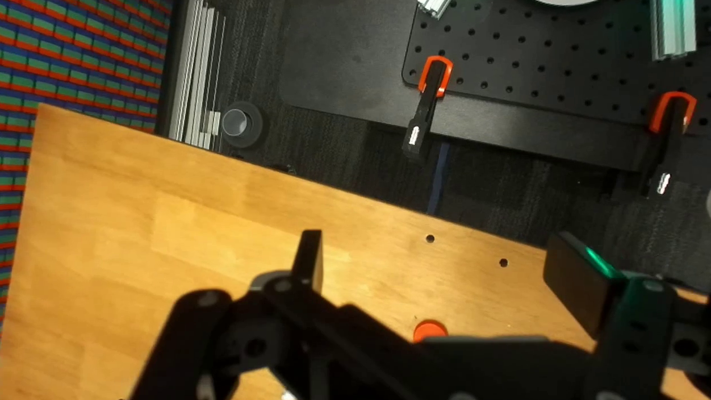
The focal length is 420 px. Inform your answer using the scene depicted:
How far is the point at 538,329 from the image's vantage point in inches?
17.19

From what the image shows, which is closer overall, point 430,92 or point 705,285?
point 430,92

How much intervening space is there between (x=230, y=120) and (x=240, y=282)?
3.089ft

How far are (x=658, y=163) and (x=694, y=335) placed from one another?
1.157 ft

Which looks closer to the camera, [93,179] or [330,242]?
[330,242]

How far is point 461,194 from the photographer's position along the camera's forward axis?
1.303 meters

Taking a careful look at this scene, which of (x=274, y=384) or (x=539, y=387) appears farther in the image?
(x=274, y=384)

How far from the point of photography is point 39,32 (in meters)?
0.870

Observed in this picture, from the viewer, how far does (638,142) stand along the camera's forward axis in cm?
41.1

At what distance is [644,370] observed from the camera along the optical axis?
0.076 m

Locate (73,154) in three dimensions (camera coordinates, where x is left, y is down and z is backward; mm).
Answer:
(387, -62, -576)

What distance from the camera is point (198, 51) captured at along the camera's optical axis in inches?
54.15

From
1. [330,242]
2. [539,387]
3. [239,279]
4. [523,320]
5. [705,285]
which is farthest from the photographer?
[705,285]

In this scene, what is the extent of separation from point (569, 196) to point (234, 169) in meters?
1.067

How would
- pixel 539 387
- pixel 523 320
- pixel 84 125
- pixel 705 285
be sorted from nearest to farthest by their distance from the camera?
pixel 539 387 < pixel 523 320 < pixel 84 125 < pixel 705 285

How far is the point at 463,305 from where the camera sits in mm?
454

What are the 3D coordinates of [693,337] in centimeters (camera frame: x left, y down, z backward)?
(-9.1, 3.7, -11.1)

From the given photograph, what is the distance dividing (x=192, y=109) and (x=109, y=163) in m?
0.889

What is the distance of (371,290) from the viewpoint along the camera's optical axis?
1.574 ft

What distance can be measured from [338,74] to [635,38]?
30.2 cm

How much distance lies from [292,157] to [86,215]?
0.860 m

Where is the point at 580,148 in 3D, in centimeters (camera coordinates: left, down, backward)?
(-23.0, -5.3, -42.5)

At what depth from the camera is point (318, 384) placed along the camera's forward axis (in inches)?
3.85
